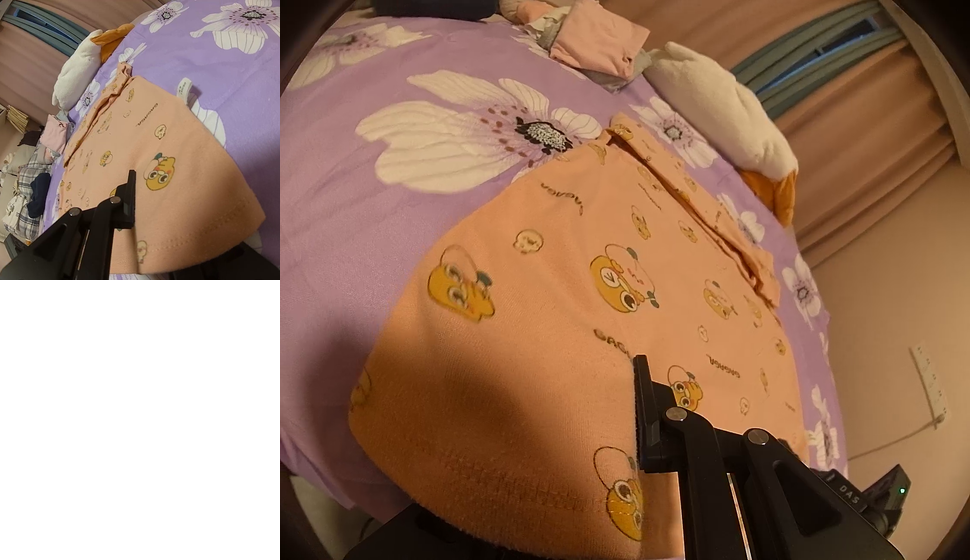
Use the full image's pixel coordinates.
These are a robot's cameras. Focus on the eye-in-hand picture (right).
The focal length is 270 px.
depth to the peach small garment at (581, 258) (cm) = 11
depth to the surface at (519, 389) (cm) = 7
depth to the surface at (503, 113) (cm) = 13
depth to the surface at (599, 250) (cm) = 13
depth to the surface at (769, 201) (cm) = 65
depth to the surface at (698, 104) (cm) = 52
